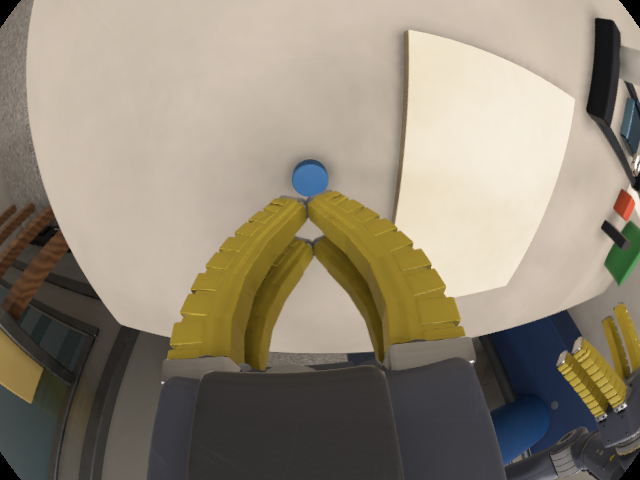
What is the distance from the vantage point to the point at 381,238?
0.305 ft

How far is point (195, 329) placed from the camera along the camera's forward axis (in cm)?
6.6

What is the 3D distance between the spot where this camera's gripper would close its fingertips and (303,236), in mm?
119

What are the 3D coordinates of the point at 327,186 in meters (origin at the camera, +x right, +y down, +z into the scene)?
(0.008, -0.054, 0.229)

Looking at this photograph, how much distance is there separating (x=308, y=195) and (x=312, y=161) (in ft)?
0.108

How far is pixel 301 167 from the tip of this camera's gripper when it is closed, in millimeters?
78

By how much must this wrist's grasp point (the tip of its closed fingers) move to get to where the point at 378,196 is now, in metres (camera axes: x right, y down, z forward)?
(0.068, -0.037, 0.092)

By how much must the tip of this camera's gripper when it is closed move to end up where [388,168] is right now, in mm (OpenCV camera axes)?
(75, -63, 72)

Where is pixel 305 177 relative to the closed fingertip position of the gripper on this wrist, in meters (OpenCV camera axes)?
(-0.007, -0.048, 0.059)

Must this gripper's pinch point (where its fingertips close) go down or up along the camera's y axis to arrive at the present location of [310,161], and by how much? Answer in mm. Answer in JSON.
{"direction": "up", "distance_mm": 64}

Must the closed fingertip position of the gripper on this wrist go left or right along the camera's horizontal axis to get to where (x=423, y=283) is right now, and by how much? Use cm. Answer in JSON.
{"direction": "right", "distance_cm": 4.1}

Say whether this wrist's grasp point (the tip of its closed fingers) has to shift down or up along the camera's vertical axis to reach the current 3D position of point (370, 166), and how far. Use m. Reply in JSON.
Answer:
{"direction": "up", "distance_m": 0.064}

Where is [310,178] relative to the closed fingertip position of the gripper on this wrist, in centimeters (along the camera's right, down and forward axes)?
(-0.3, -4.7, 6.0)

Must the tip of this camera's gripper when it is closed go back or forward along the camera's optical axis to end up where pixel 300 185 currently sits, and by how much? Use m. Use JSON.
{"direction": "forward", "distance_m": 0.064}

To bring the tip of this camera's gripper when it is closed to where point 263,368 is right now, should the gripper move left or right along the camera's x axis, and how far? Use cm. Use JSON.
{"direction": "left", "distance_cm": 1.9}

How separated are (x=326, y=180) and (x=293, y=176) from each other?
3.1 centimetres

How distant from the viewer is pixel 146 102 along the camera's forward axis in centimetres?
15.4

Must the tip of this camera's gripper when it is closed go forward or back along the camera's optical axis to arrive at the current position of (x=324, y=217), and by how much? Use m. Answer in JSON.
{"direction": "back", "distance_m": 0.033}

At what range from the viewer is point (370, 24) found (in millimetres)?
132
